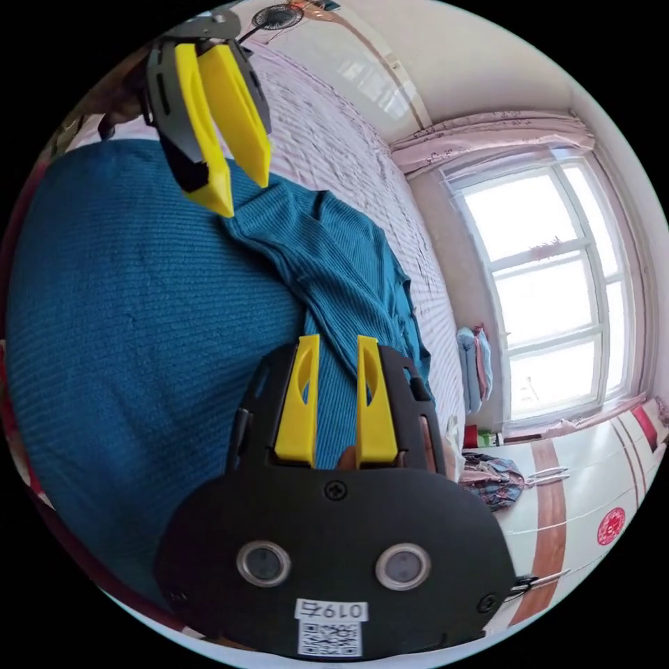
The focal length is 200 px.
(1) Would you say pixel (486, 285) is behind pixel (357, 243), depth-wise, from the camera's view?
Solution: Yep.
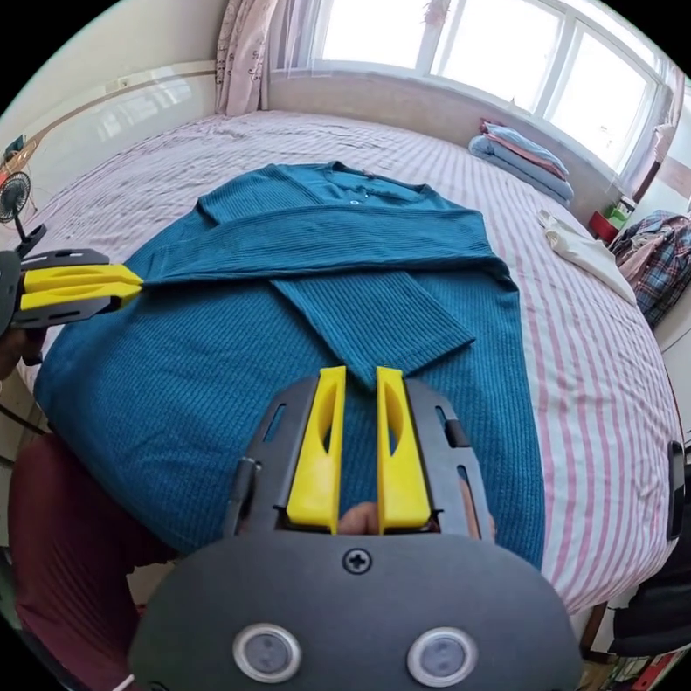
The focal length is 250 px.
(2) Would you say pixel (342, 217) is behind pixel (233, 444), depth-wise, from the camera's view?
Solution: Yep.
